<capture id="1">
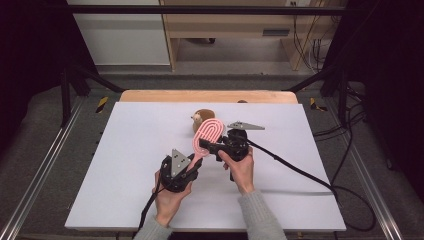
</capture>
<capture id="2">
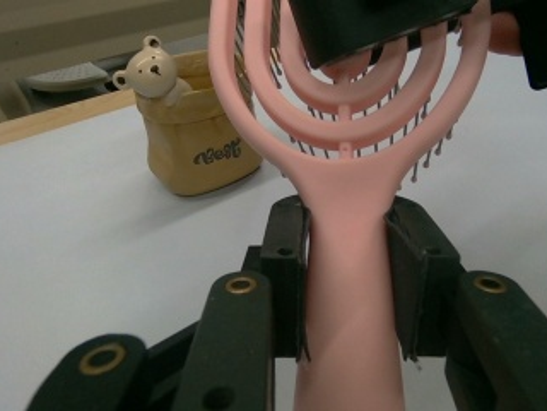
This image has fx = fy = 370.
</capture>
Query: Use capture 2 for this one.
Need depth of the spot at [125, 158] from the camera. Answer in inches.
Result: 12.7 inches.
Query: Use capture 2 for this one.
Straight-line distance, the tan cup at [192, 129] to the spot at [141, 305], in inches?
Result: 4.3 inches.
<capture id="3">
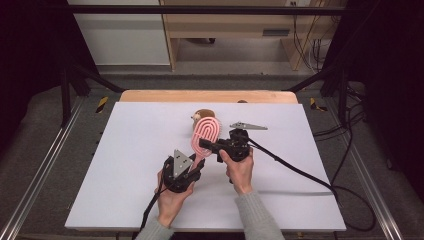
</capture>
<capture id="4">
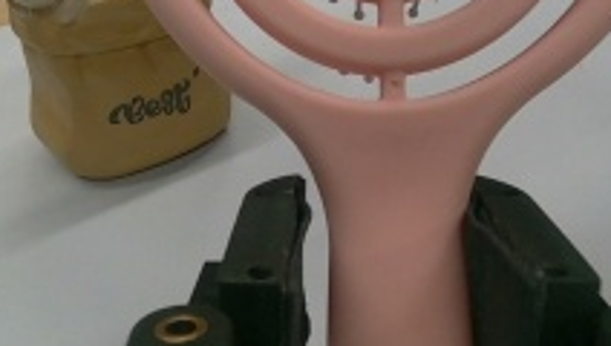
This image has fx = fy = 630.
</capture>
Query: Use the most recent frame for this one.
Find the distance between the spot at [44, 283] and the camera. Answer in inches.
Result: 8.9 inches.
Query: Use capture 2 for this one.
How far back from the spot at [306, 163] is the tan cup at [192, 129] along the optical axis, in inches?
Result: 6.1 inches.
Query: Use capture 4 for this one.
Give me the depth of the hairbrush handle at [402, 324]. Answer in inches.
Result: 3.3 inches.
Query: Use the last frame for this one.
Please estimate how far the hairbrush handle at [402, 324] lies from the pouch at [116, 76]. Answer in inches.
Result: 7.1 inches.
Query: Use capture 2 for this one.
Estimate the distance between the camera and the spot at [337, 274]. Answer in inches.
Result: 3.1 inches.
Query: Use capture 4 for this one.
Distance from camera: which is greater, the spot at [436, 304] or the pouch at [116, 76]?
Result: The pouch at [116, 76].
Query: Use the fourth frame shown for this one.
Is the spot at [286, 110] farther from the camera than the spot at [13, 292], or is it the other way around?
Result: The spot at [13, 292].
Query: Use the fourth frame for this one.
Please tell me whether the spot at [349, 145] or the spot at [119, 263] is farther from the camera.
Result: The spot at [119, 263].
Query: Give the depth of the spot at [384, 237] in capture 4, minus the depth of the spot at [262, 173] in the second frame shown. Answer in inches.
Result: -8.1 inches.
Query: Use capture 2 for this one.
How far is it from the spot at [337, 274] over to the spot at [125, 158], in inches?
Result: 11.2 inches.
